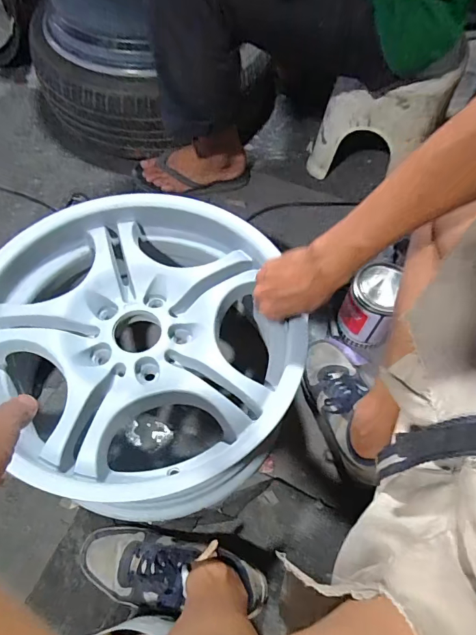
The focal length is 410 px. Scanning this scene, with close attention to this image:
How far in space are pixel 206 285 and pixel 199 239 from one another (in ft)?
0.36

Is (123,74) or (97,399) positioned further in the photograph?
(123,74)

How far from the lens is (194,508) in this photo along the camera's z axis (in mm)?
599

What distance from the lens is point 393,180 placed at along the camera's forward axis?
0.40 m

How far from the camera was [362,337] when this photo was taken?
0.75m

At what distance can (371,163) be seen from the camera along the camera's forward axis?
1.02 m

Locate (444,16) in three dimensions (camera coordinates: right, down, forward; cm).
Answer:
(30.6, -43.3, 69.5)

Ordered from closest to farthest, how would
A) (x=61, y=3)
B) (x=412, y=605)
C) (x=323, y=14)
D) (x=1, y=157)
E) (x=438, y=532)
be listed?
(x=412, y=605) → (x=438, y=532) → (x=323, y=14) → (x=61, y=3) → (x=1, y=157)

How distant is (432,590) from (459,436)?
12.7 cm

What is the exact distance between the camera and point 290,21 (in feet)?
2.14

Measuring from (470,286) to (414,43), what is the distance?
47.3 centimetres

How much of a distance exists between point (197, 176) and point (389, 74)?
1.327 ft

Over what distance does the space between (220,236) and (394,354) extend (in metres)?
0.32

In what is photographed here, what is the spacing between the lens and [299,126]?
3.530ft

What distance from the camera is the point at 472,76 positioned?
1124mm

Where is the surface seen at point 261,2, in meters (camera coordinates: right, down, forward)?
(0.029, -0.400, 0.610)

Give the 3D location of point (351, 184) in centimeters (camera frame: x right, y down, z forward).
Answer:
(25.4, -28.1, 99.3)

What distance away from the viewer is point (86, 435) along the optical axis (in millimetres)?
490

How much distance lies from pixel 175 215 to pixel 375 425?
17.44 inches

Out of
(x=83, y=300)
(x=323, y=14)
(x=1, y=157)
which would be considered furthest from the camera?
(x=1, y=157)

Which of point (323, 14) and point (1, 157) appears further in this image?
point (1, 157)

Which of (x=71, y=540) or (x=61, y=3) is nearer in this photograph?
(x=71, y=540)

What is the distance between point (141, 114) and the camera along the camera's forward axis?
2.916ft
